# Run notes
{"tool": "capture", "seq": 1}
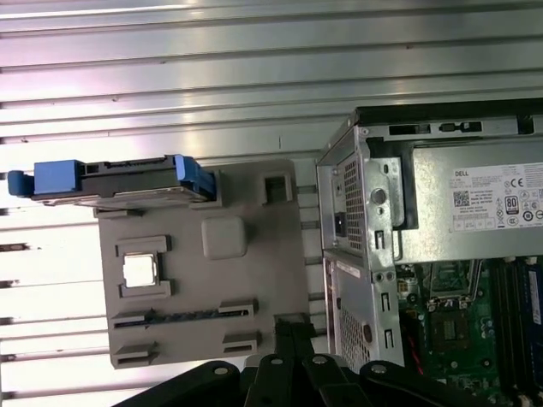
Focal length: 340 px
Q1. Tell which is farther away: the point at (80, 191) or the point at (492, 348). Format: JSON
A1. {"answer": "point at (492, 348)"}

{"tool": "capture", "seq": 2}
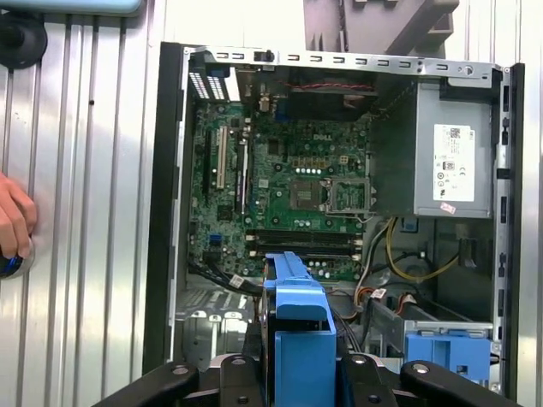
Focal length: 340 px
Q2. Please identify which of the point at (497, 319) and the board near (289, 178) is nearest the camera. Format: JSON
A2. {"answer": "point at (497, 319)"}

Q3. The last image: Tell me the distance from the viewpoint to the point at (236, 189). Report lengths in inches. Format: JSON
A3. {"answer_in": 16.1}

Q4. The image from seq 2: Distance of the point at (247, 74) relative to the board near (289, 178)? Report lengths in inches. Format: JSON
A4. {"answer_in": 6.4}

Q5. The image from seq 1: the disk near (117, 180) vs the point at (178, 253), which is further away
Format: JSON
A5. {"answer": "point at (178, 253)"}

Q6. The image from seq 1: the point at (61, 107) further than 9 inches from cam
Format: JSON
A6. {"answer": true}

